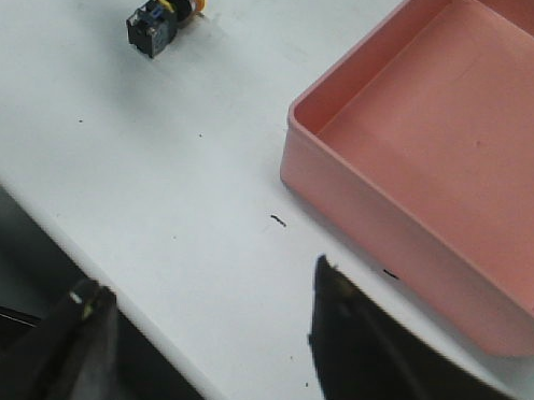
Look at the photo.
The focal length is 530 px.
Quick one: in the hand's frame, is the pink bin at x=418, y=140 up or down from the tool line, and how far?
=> Down by 7.0 cm.
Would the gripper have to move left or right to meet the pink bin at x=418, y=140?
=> Right.
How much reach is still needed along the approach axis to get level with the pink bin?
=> 35.5 cm.
